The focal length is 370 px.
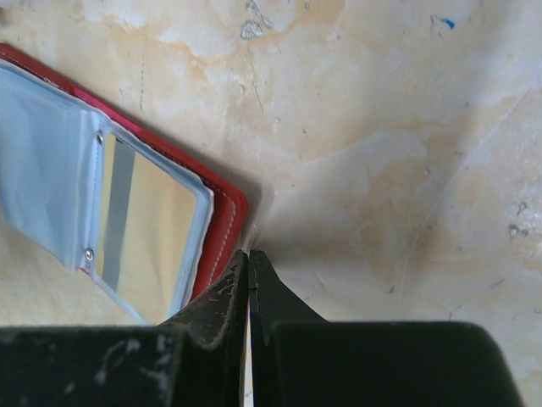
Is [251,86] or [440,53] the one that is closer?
[440,53]

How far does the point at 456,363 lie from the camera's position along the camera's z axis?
3.2 centimetres

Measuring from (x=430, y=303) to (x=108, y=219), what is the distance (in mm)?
143

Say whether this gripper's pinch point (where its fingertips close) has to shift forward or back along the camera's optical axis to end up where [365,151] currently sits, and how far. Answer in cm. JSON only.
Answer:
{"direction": "back", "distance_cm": 3.0}

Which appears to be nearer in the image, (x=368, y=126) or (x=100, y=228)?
(x=368, y=126)

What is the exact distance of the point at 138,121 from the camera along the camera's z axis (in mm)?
157

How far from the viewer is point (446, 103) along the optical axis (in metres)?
0.104

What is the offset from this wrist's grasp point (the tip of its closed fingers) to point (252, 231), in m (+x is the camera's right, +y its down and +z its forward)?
(0.001, -0.010, 0.001)

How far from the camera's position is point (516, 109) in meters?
0.097

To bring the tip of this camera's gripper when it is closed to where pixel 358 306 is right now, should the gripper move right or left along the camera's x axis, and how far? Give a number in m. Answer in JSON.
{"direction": "right", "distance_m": 0.041}

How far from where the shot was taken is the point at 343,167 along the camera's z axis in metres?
0.123

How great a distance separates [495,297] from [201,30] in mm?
132

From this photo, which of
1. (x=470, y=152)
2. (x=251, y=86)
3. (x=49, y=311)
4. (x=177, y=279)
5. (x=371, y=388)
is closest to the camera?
(x=371, y=388)

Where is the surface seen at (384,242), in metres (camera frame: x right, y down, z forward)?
(0.038, 0.013, 0.126)

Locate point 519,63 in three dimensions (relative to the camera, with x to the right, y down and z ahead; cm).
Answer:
(6.3, -3.6, 9.4)

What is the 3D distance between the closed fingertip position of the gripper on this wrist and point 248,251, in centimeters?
0.5

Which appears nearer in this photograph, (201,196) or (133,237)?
(201,196)

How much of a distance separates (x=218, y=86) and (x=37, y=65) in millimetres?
101

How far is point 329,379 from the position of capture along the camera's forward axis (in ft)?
0.101

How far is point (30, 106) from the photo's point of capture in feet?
0.565

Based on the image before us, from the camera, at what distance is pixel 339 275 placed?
0.138m

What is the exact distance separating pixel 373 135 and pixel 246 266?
0.196 feet

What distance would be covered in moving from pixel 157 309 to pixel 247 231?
63mm

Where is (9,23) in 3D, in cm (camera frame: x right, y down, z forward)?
(-12.7, -8.7, 17.2)

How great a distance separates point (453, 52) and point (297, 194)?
6.5cm

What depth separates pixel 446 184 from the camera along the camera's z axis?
111mm

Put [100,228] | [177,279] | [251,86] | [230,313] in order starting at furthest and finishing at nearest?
1. [100,228]
2. [177,279]
3. [251,86]
4. [230,313]
